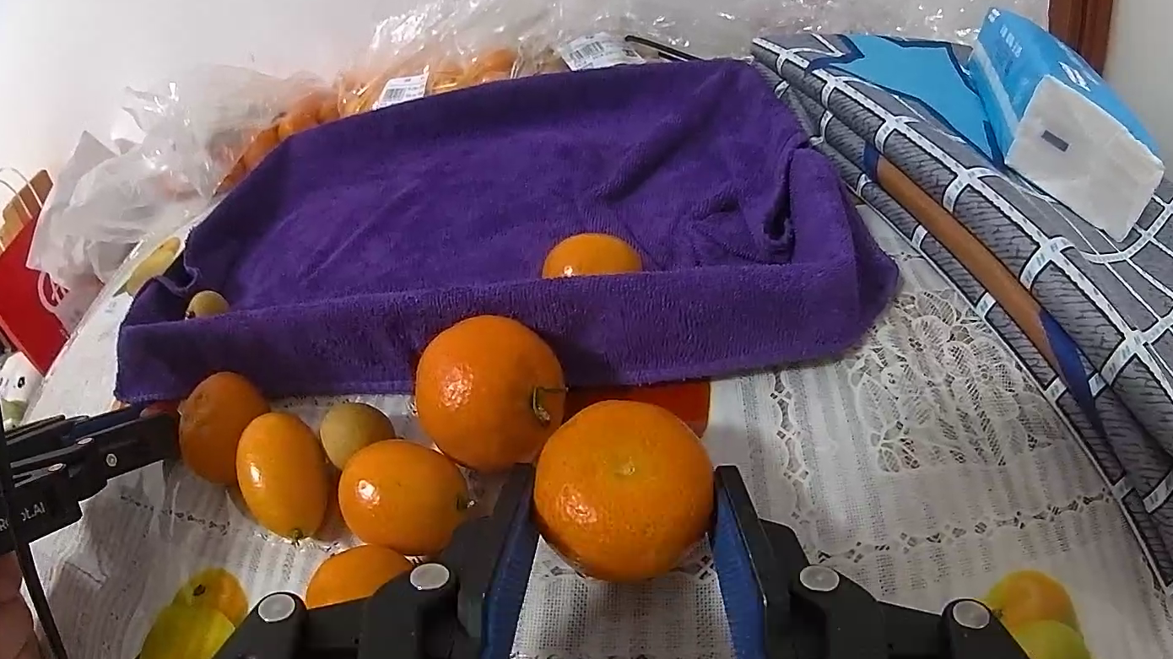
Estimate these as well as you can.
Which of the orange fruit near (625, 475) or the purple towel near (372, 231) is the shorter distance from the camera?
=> the orange fruit
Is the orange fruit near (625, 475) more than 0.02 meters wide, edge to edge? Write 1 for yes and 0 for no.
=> 1
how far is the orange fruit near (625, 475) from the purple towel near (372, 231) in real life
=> 21.2 centimeters
